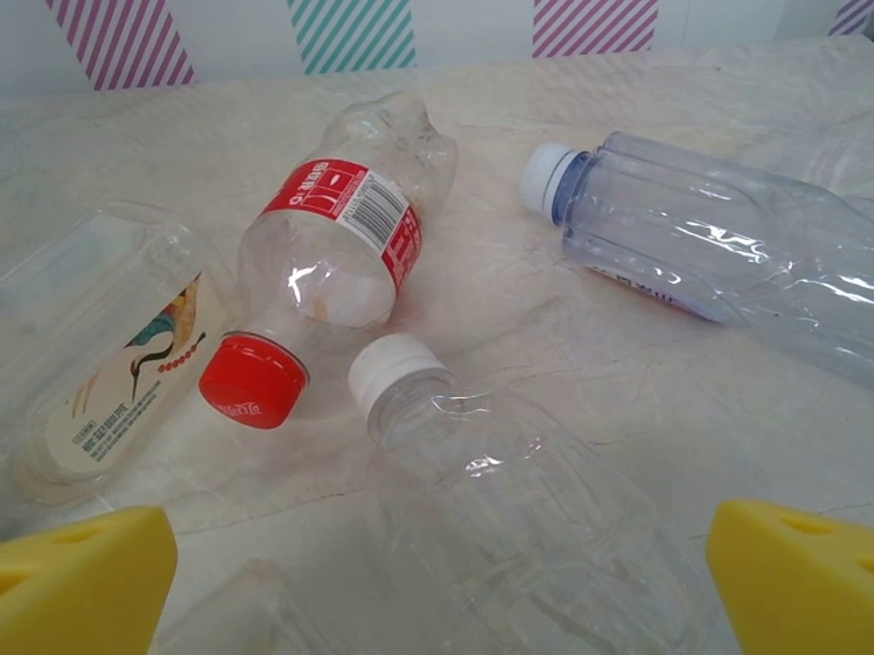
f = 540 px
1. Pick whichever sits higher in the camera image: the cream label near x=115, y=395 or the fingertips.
The cream label near x=115, y=395
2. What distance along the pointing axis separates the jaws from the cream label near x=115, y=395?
8.0 cm
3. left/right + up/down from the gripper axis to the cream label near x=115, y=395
Left 10.6 cm, down 2.5 cm
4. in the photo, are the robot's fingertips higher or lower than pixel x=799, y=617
Higher
